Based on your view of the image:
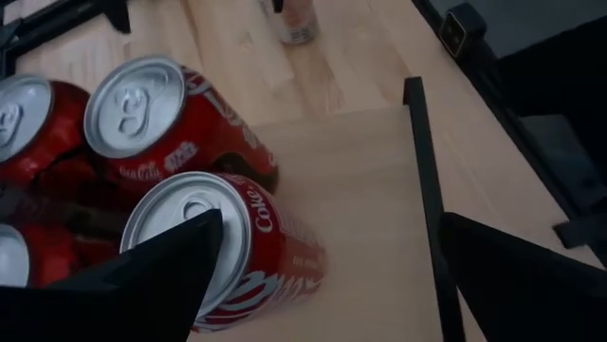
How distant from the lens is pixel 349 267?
0.21 m

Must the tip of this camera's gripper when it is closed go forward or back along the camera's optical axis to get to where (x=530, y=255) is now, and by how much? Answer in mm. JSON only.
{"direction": "back", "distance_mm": 38}

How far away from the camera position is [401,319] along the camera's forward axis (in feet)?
0.63

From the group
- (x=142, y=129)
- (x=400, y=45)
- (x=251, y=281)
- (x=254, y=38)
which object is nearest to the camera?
(x=251, y=281)

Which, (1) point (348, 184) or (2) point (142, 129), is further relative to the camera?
(1) point (348, 184)

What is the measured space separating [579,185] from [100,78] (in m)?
0.72

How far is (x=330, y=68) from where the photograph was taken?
441 millimetres

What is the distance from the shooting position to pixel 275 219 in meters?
0.12

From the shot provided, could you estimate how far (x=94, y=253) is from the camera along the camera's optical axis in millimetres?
148

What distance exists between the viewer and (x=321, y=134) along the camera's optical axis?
0.25 metres

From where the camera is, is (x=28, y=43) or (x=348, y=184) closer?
(x=348, y=184)

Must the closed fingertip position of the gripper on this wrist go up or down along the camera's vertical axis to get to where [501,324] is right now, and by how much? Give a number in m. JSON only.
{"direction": "down", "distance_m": 0.020}

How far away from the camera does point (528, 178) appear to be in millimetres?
336

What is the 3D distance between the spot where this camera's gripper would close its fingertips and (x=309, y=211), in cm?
12.1

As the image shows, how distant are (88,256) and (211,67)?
1.348 feet

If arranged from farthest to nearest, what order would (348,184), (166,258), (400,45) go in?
(400,45) → (348,184) → (166,258)

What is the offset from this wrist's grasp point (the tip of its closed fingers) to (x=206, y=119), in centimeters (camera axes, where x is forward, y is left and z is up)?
(3.4, 5.7, 4.5)

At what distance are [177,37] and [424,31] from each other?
406 millimetres

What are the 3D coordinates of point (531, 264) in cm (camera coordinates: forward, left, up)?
(6.9, -5.1, -2.1)

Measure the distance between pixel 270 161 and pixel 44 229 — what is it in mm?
135

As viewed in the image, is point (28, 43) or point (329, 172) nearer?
point (329, 172)

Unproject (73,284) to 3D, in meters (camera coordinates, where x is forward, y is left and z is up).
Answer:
(0.057, 0.044, -0.021)

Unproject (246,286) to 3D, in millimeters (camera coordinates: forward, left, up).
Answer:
(104, 20, -38)

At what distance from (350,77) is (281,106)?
4.15 inches

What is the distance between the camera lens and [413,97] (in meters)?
0.20

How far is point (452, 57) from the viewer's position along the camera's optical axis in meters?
0.40

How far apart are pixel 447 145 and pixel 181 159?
12.69 inches
